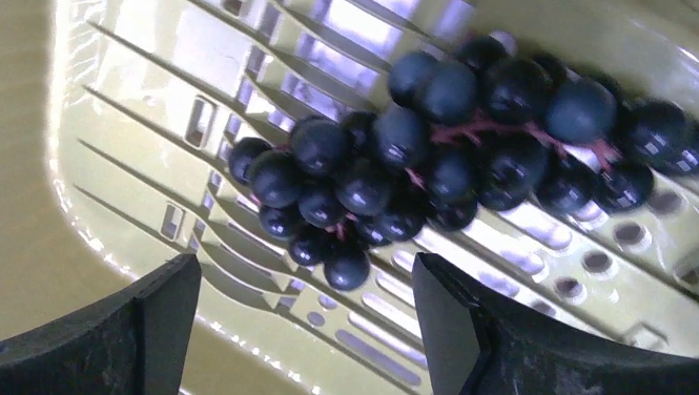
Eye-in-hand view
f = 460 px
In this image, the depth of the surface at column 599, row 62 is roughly 14.6cm.
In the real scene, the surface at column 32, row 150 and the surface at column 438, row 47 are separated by 19.0cm, point to point.
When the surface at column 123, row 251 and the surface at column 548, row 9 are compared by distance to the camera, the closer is the surface at column 548, row 9.
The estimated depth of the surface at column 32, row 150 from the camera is 20.8cm.
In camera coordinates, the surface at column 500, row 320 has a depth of 8.8cm.
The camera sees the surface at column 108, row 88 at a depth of 20.4cm.
